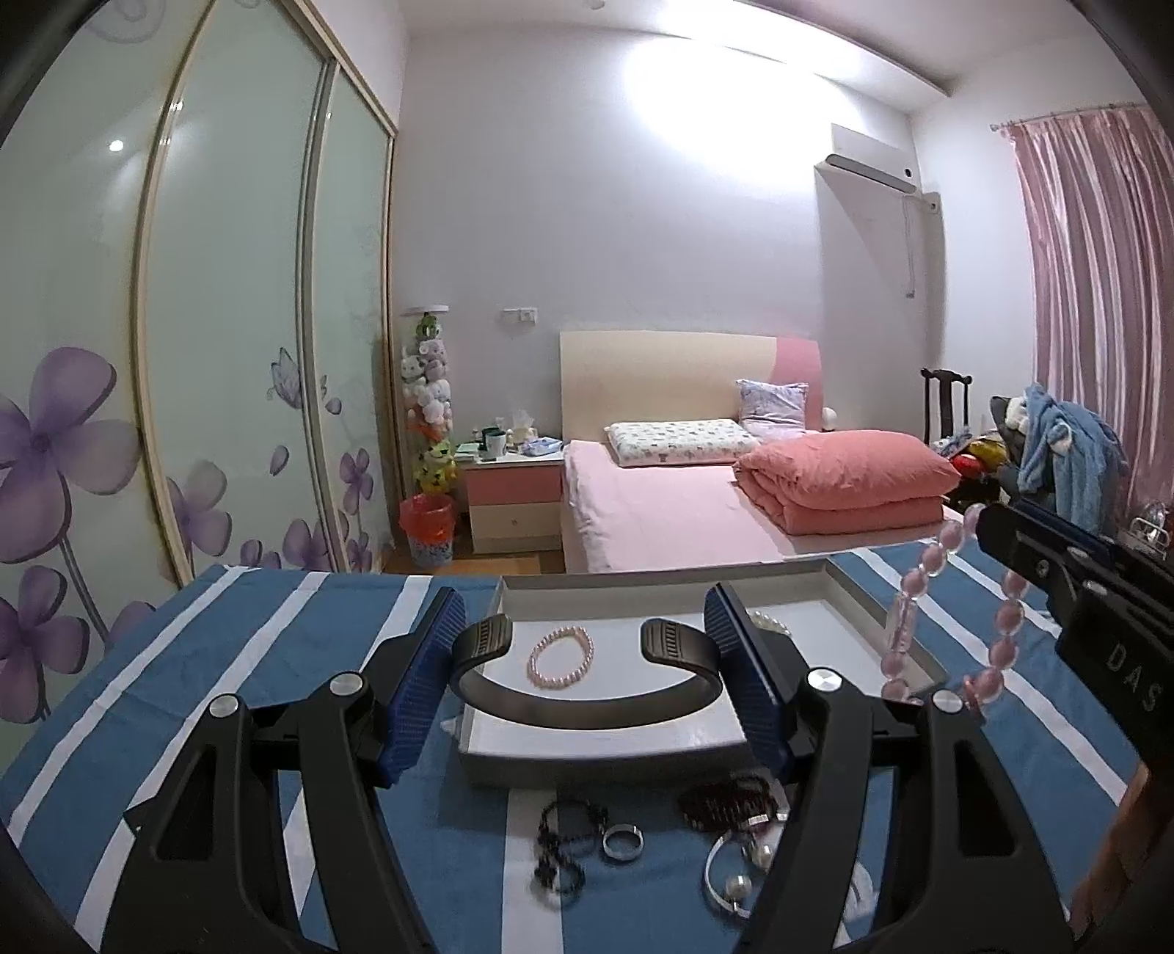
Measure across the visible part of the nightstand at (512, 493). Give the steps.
True size ~ 46.9 cm
Opposite edges: (511, 453), (515, 552)
Size in pixels = sqrt((515 - 511)**2 + (552 - 453)**2) = 99 px
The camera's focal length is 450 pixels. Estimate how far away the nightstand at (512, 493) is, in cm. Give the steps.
Depth = focal length * true size / size in pixels = 450 * 46.9 / 99 = 213.2 cm
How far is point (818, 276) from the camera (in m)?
2.227
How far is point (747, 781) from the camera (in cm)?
20.6
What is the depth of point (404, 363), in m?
1.960
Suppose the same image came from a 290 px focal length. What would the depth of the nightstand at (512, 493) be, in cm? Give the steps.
Depth = focal length * true size / size in pixels = 290 * 46.9 / 99 = 137.4 cm
